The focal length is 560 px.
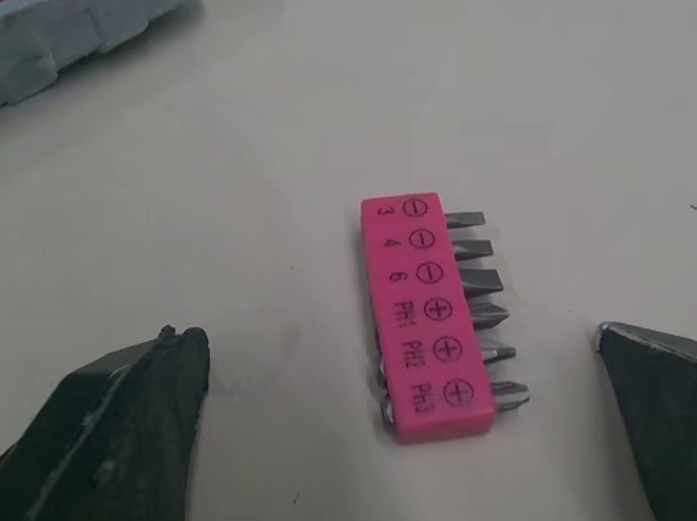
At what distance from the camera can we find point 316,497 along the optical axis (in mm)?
88

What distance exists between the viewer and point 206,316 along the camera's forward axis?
4.23 inches

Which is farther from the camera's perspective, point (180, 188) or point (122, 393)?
point (180, 188)

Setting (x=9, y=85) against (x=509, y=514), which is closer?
(x=509, y=514)

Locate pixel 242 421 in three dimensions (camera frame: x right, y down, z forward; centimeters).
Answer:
(-1.8, 2.8, 9.6)

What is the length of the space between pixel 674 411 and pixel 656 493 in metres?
0.013

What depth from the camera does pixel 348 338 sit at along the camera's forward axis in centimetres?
10.3

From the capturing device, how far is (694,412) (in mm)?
68

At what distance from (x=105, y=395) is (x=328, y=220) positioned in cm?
6.3

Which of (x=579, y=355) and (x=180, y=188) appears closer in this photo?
(x=579, y=355)

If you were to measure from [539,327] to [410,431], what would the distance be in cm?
3.3

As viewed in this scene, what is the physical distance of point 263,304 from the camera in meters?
0.108

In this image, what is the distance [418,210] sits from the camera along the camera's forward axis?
0.106 m

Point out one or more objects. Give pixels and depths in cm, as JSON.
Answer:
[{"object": "small pink plastic bit holder", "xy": [421, 317], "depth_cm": 9.4}]

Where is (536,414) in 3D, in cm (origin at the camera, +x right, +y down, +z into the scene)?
(3.2, 2.6, 9.3)

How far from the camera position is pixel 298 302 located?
0.108m

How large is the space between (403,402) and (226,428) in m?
0.031

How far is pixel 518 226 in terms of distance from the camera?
11.3 cm
